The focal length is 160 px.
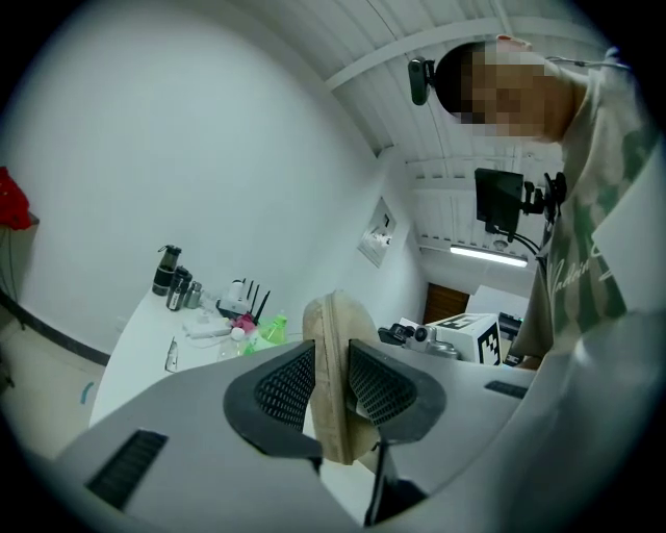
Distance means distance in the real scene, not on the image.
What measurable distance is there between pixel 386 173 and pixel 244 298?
169.7 centimetres

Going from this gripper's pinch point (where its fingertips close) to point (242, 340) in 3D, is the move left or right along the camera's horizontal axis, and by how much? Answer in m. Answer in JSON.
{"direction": "left", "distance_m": 0.238}

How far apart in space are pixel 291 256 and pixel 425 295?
487.9 cm

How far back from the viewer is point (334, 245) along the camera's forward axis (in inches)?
54.95

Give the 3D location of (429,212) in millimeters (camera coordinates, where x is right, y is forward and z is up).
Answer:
(1637, 2348, 891)

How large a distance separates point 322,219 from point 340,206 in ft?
0.797

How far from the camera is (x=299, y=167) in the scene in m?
1.024

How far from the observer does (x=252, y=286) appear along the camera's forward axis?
1014 mm

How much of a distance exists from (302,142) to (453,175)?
1.783 metres

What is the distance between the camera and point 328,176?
120.7cm

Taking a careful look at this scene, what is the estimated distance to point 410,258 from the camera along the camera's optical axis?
2952 millimetres

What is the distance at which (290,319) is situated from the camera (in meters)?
1.277

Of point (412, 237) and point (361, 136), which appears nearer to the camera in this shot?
point (361, 136)

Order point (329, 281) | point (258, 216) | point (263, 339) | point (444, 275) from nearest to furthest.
point (263, 339) → point (258, 216) → point (329, 281) → point (444, 275)

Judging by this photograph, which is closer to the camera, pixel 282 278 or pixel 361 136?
pixel 282 278

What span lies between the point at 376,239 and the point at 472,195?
1.362 meters

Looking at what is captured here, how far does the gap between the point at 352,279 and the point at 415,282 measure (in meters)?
2.803

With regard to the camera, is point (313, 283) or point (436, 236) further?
point (436, 236)

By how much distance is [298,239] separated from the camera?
3.839 ft

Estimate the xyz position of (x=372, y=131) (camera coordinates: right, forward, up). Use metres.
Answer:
(0.453, 1.454, 1.534)

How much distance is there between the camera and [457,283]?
366.8cm

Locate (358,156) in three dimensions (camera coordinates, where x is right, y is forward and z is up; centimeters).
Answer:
(26.1, 137.9, 108.8)

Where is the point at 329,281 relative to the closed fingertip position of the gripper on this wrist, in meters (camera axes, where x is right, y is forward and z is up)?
(-0.033, 1.181, -0.080)

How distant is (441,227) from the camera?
252.2 centimetres

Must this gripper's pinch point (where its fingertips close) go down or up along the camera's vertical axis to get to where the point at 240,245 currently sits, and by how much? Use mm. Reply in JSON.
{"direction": "up", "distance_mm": 182}

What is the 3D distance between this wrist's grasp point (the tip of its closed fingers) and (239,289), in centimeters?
90.0

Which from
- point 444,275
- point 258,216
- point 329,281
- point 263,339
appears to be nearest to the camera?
point 263,339
